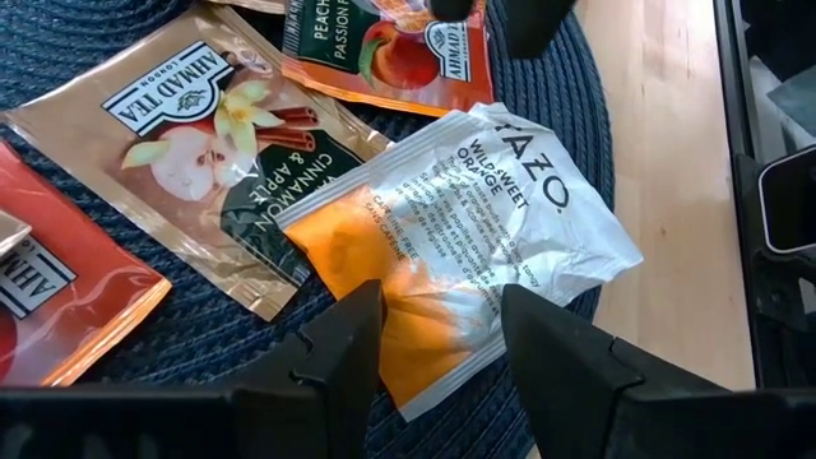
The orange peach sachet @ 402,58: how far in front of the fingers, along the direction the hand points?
4.5 cm forward.

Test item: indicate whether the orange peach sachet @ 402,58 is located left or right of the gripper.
Left for the orange peach sachet @ 402,58.

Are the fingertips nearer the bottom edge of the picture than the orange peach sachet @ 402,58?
Yes.

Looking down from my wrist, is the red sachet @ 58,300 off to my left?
yes

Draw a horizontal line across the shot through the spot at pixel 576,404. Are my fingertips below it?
No.

